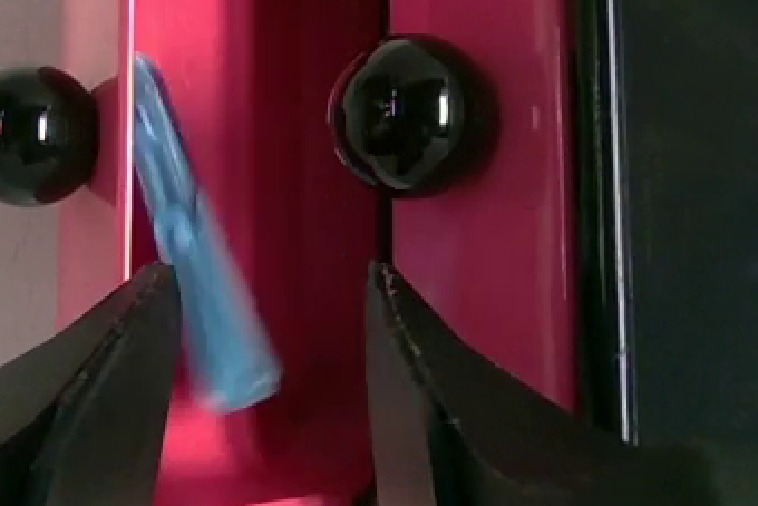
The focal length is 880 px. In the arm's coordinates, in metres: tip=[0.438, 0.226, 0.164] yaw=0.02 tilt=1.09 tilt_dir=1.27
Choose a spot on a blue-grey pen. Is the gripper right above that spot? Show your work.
Blue-grey pen: at (228, 344)
Where the gripper would land: (45, 286)
Gap right in the image ≈ 0.010 m
Gap up in the image ≈ -0.011 m
Image right, in the arm's axes = (cos(yaw), sin(yaw)) = (cos(0.02), sin(0.02)) = (1.000, 0.020)
Image up, in the arm's axes = (-sin(yaw), cos(yaw)) = (-0.020, 1.000)
Move = gap right · image right + gap up · image up = 0.010 · (1.000, 0.020) + (-0.011) · (-0.020, 1.000) = (0.010, -0.011) m
Target = tip + move = (0.438, 0.226) + (0.010, -0.011) = (0.448, 0.215) m
Length of the move = √(0.010² + (-0.011)²) = 0.015 m
Lined up (within 0.02 m)? 0.015 < 0.02, so yes
